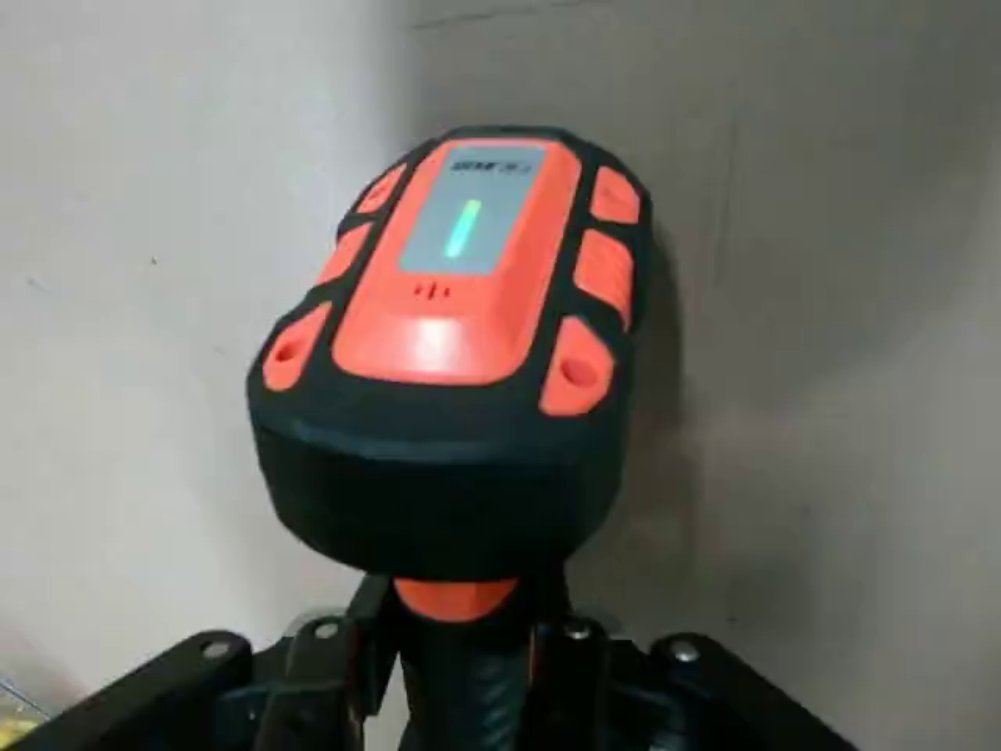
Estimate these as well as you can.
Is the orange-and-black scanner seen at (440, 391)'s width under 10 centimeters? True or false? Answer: True.
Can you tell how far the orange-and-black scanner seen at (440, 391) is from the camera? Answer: 9.0 centimeters.
